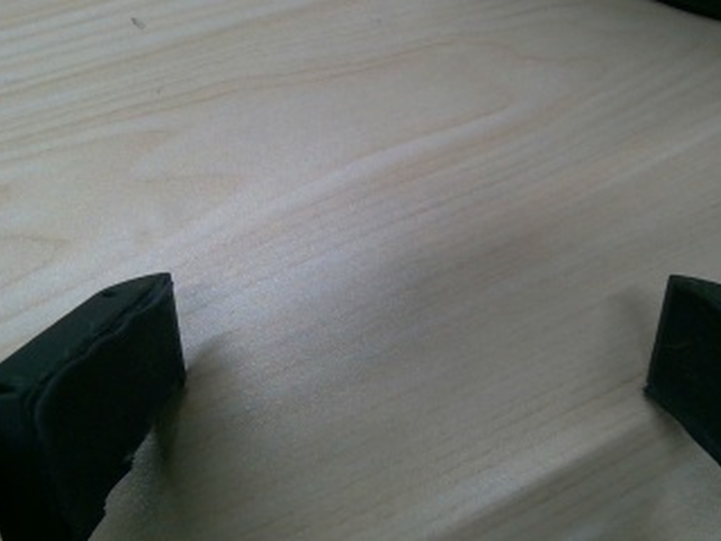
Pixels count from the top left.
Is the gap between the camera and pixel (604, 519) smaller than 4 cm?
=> No
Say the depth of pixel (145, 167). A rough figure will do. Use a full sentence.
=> Pixel (145, 167) sits 0.12 m from the camera.
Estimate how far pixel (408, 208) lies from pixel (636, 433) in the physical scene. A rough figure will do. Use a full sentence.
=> In the real scene, pixel (636, 433) and pixel (408, 208) are separated by 0.07 m, point to point.
